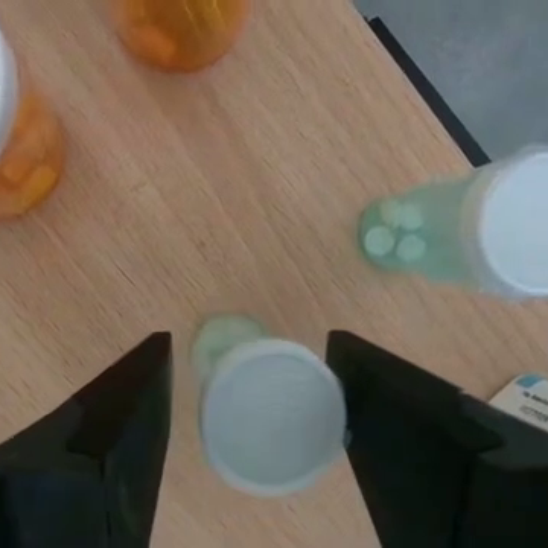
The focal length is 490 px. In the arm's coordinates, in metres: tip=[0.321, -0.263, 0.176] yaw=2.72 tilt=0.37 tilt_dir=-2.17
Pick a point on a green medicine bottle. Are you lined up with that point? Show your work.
Green medicine bottle: at (270, 411)
Where the gripper would land: (257, 354)
Error right in the image ≈ -0.002 m
Error up in the image ≈ -0.005 m
Image right, in the arm's axes = (cos(yaw), sin(yaw)) = (cos(2.72), sin(2.72)) = (-0.912, 0.409)
Image up, in the arm's axes = (-sin(yaw), cos(yaw)) = (-0.409, -0.912)
Move = error right · image right + error up · image up = -0.002 · (-0.912, 0.409) + (-0.005) · (-0.409, -0.912) = (0.004, 0.004) m
Goal = tip + move = (0.321, -0.263) + (0.004, 0.004) = (0.325, -0.259) m
Length of the move = √(0.004² + 0.004²) = 0.006 m
Lined up (within 0.02 m)? 0.006 < 0.02, so yes
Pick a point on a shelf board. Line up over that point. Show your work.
Shelf board: at (180, 229)
Where the gripper would land: (257, 354)
Error right in the image ≈ -0.017 m
Error up in the image ≈ 0.031 m
Image right, in the arm's axes = (cos(yaw), sin(yaw)) = (cos(2.72), sin(2.72)) = (-0.912, 0.409)
Image up, in the arm's axes = (-sin(yaw), cos(yaw)) = (-0.409, -0.912)
Move = error right · image right + error up · image up = -0.017 · (-0.912, 0.409) + 0.031 · (-0.409, -0.912) = (0.003, -0.035) m
Goal = tip + move = (0.321, -0.263) + (0.003, -0.035) = (0.324, -0.298) m
Length of the move = √(0.003² + (-0.035)²) = 0.035 m
Lined up to begin with (within 0.02 m)? 0.035 ≥ 0.02, so no
